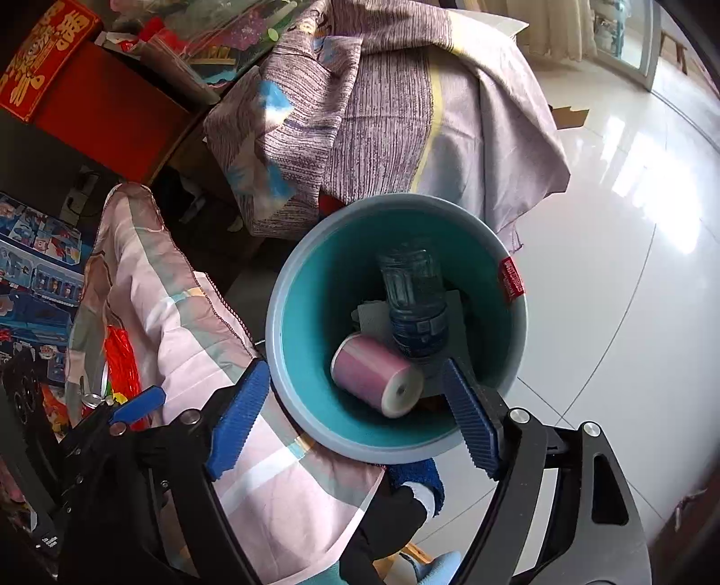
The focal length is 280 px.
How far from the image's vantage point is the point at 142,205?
384 mm

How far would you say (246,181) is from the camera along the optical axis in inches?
11.61

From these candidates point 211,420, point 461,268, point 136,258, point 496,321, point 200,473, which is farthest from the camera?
point 136,258

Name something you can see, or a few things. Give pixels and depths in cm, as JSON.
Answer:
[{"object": "bin", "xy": [279, 288], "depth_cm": 27.4}]

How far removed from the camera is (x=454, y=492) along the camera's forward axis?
1.613 ft

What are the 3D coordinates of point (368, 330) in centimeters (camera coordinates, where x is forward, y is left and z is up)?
(32.8, -1.4, -4.8)

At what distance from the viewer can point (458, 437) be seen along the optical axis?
0.558 ft

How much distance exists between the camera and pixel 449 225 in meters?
0.23

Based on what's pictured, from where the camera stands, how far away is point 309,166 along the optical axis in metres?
0.24

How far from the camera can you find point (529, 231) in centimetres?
58.3

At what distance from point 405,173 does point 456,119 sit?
0.306ft

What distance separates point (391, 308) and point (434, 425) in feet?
0.41

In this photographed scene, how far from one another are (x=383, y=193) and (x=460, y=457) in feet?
1.90

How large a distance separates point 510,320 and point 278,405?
21.0 cm

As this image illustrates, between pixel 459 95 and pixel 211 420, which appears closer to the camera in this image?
pixel 211 420

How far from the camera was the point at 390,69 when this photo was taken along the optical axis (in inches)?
8.98

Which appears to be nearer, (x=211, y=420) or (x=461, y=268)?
(x=211, y=420)

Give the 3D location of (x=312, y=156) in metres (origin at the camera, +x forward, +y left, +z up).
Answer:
(0.233, 0.041, 0.124)
